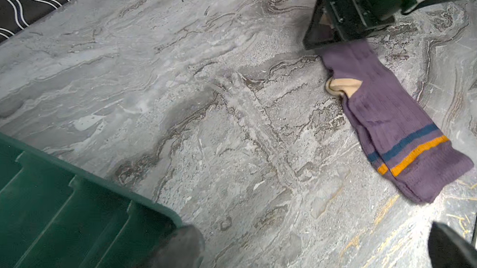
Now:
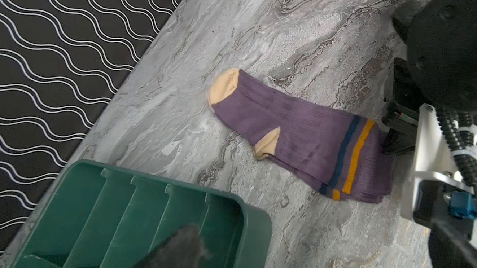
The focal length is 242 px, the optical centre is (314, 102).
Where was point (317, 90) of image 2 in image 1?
[290, 105]
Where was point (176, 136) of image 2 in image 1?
[101, 109]
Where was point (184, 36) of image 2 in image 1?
out of view
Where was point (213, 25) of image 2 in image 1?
out of view
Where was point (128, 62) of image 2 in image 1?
out of view
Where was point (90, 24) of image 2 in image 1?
out of view
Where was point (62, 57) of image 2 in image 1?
out of view
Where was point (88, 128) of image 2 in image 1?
out of view
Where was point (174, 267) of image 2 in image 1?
on the gripper
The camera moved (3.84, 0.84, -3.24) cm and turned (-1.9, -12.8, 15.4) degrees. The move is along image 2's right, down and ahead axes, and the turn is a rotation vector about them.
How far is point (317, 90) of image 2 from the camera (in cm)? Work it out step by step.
Match in image 1: (290, 105)
Lens distortion: small
Without the rotation = (290, 105) rotated by (1.9, 12.8, -15.4) degrees = (344, 96)
Shift in x = 344 − 317 = 27 px
Pixels from centre = 344 − 314 = 30 px
Depth = (focal length × move right − pixels from centre × move ahead) / shift = (242 × 3.84 − 30 × (-3.24)) / 27 = (929.28 − (-97.2)) / 27 = 1026.48 / 27 = 38.0 cm
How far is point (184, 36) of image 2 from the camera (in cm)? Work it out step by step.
Match in image 1: out of view, so can't triangulate
Estimated depth ≈ 53.3 cm
